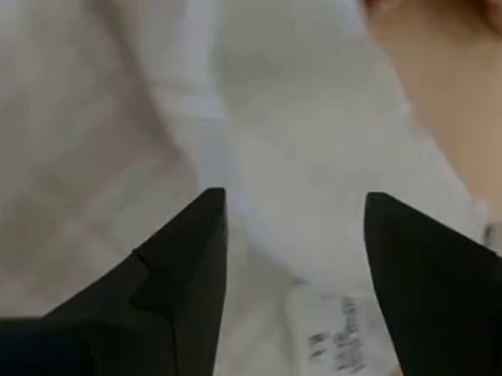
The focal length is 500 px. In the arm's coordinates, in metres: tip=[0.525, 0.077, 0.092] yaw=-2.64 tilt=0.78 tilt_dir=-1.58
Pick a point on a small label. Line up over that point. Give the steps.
Small label: at (317, 339)
Spot straight below the gripper: (173, 238)
Gap right in the picture ≈ 0.065 m
Gap up in the picture ≈ -0.038 m
Picture right, in the arm's axes = (cos(yaw), sin(yaw)) = (cos(-2.64), sin(-2.64)) = (-0.877, -0.481)
Picture up, in the arm's axes = (-sin(yaw), cos(yaw)) = (0.481, -0.877)
Move = gap right * picture right + gap up * picture up = 0.065 * (-0.877, -0.481) + (-0.038) * (0.481, -0.877) = (-0.075, 0.002) m
Target = tip + move = (0.525, 0.077) + (-0.075, 0.002) = (0.450, 0.079) m
Length of the move = sqrt((-0.075)^2 + 0.002^2) = 0.075 m
Lined up before the move (within 0.02 m)? 0.075 >= 0.02, so no
